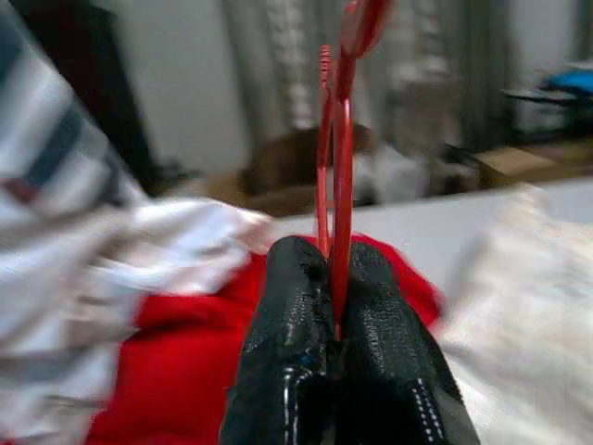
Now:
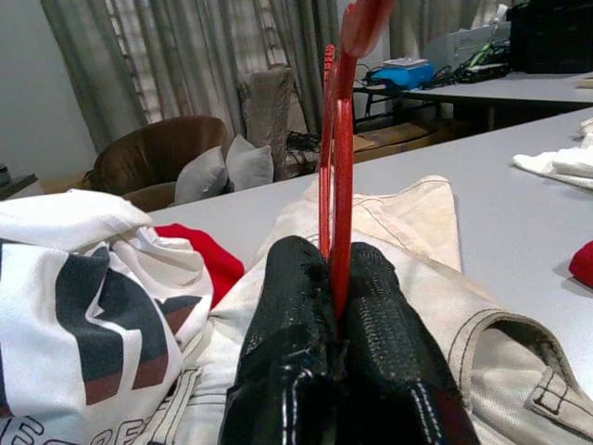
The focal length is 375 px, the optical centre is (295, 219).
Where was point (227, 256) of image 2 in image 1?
[415, 277]
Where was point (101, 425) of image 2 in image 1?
out of view
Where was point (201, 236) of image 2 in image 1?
[386, 252]
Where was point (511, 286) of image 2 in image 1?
out of view
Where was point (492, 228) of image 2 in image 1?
out of view
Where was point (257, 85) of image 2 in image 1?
[411, 94]
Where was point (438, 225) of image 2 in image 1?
out of view
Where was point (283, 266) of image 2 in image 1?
on the gripper
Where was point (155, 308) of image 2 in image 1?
hidden
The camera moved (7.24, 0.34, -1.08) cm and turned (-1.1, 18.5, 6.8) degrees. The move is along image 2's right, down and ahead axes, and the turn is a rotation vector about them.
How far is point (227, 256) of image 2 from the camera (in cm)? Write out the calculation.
Same point in image 1: (415, 277)
Lens distortion: small
Without the rotation = (415, 277) rotated by (1.1, -18.5, -6.8) degrees = (295, 260)
Disparity in x = 295 - 227 = 68 px
Pixels from centre = 295 - 295 = 0 px
Depth = (focal length * move right - pixels from centre * move ahead) / disparity = (375 * 7.24 - 0 * (-1.08)) / 68 = (2715 - 0) / 68 = 2715 / 68 = 39.9 cm
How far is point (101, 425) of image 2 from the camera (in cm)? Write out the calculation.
Same point in image 1: out of view, so can't triangulate
Estimated depth: about 16.3 cm
